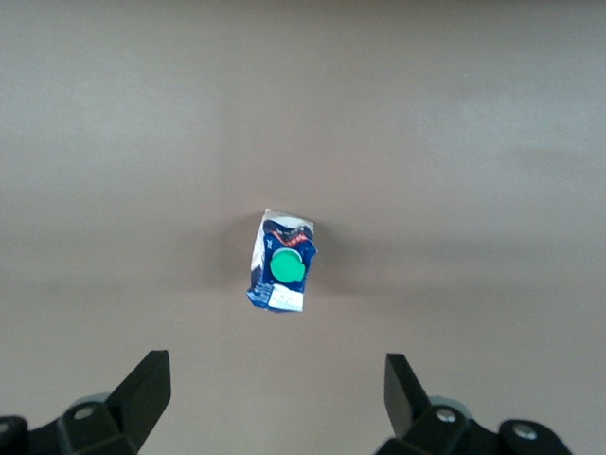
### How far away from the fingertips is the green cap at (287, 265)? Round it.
21 cm.

